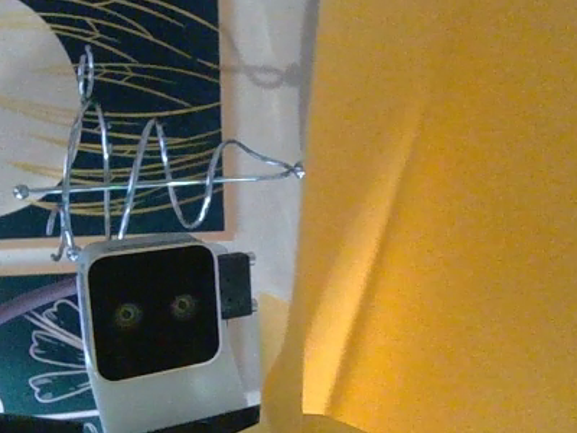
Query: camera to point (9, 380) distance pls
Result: 662 millimetres
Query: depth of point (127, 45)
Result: 664 millimetres
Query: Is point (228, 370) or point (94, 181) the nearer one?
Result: point (228, 370)
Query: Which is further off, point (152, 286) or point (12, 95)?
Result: point (12, 95)
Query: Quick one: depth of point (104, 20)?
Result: 657 millimetres
